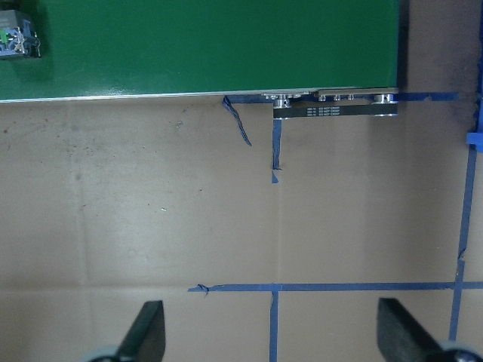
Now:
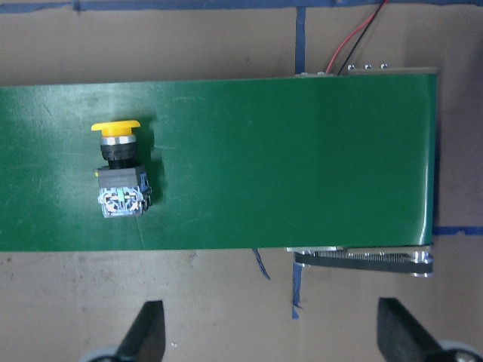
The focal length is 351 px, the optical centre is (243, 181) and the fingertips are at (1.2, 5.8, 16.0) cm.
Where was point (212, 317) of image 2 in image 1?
[198, 183]
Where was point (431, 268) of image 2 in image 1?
[395, 110]
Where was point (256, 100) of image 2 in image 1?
out of view
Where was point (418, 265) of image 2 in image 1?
[384, 106]
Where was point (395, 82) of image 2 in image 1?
out of view
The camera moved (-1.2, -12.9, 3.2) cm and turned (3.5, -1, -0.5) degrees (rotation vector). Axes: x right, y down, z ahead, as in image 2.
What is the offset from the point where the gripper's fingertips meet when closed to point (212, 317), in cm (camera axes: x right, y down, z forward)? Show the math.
Match in image 1: (198, 183)
Lens distortion: small
Without the rotation = (198, 183) rotated by (-3.5, 1, 0.5) degrees = (204, 204)
Disparity in y = 204 - 317 = -113 px
Pixels from centre = 204 - 181 = 23 px
Depth = (focal length * move down - pixels from centre * move ahead) / disparity = (351 * (-12.9) - 23 * 3.2) / (-113) = (-4527.9 - 73.6) / (-113) = -4601.5 / (-113) = 40.7 cm
Right of the camera = (x - centre x) * depth / focal length = (212 - 243) * 40.7 / 351 = -3.6 cm
Down from the camera = (y - centre y) * depth / focal length = (317 - 181) * 40.7 / 351 = 15.8 cm
From the fingertips = (right, down, depth) - fingertips = (-3.6, 15.8, 40.7) - (1.2, 5.8, 16.0) = (-4.8, 10.0, 24.7) cm
Between the fingers? no
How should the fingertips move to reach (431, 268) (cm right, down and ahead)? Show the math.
Match in image 1: (395, 110)
Lens distortion: small
Without the rotation = (395, 110) rotated by (-3.5, 1, 0.5) degrees = (401, 133)
Disparity in y = 133 - 268 = -135 px
Pixels from centre = 133 - 181 = -48 px
Depth = (focal length * move down - pixels from centre * move ahead) / disparity = (351 * (-12.9) - (-48) * 3.2) / (-135) = (-4527.9 - (-153.6)) / (-135) = -4374.3 / (-135) = 32.4 cm
Right of the camera = (x - centre x) * depth / focal length = (431 - 243) * 32.4 / 351 = 17.4 cm
Down from the camera = (y - centre y) * depth / focal length = (268 - 181) * 32.4 / 351 = 8.0 cm
From the fingertips = (right, down, depth) - fingertips = (17.4, 8.0, 32.4) - (1.2, 5.8, 16.0) = (16.2, 2.2, 16.4) cm
Between the fingers? no
